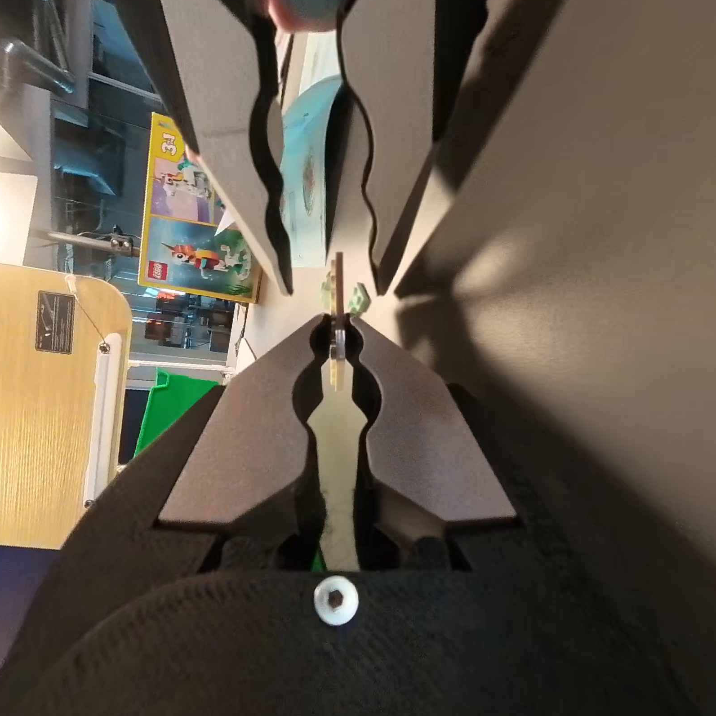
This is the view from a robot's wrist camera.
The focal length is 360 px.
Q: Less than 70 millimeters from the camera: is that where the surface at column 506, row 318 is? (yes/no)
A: no
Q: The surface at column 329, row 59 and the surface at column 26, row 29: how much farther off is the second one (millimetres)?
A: 3372 millimeters
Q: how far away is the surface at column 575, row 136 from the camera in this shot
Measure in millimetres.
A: 92 millimeters
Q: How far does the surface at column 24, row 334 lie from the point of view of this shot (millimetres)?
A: 403 millimeters
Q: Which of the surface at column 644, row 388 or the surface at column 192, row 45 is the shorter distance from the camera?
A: the surface at column 644, row 388
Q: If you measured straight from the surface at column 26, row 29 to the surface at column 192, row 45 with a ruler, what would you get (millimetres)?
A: 6073 millimeters
